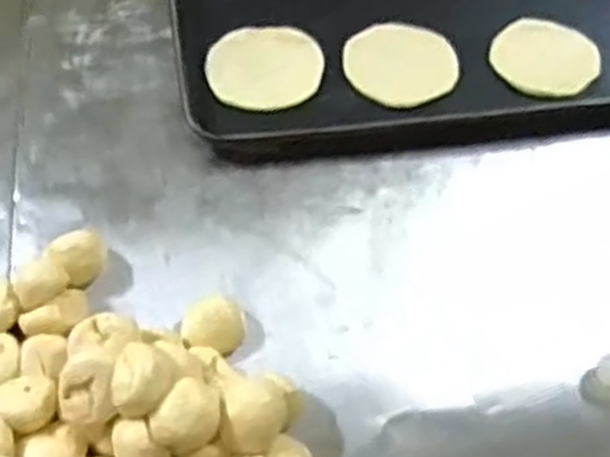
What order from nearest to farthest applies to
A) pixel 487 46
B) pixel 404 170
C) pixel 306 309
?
1. pixel 306 309
2. pixel 404 170
3. pixel 487 46

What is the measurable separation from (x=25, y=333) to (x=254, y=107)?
1.005ft

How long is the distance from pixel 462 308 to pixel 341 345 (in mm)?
108

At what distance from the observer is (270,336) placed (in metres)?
0.669

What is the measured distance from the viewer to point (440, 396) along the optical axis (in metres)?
0.658

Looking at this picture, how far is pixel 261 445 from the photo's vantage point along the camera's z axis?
58.8cm

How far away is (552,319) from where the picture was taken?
68.5 centimetres

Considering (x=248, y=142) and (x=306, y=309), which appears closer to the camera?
(x=306, y=309)

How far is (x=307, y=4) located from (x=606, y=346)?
0.509 meters

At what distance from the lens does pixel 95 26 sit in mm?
826

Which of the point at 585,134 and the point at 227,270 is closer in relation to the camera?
the point at 227,270

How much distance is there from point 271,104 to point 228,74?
5.5cm

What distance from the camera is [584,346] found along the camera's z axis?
67.2cm

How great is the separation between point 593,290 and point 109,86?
0.482 meters

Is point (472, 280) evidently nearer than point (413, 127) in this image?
Yes

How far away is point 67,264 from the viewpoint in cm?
66.1

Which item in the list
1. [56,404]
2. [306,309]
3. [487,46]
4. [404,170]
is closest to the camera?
[56,404]

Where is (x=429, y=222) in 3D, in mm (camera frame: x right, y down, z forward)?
(111, -6, 733)

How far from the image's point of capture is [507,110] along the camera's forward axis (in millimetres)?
792

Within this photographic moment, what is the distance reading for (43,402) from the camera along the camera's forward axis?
59.0 centimetres

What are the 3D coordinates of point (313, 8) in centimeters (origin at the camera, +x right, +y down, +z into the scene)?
(1.0, -25.5, 94.0)

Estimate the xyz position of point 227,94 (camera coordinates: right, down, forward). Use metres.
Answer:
(-0.076, -0.132, 0.796)

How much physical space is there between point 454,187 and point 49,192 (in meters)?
0.368
